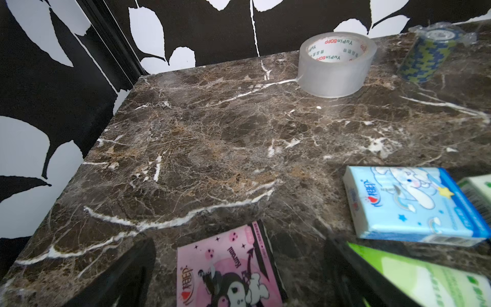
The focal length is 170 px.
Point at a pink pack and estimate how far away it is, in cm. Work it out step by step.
Pixel: (227, 272)
Edge pixels: (177, 263), (274, 263)
Size in the image = 274 − 177 = 97 px
True size ≈ 7.1 cm
Distance = focal length × true size / size in the image = 170 × 7.1 / 97 = 12.4 cm
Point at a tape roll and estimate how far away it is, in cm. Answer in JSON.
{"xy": [336, 54], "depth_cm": 28.5}
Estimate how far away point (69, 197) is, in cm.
22.0
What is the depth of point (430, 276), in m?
0.10
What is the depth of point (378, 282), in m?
0.07
